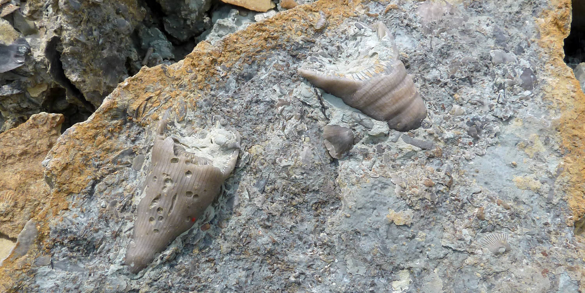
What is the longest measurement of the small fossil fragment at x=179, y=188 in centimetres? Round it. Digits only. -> 5
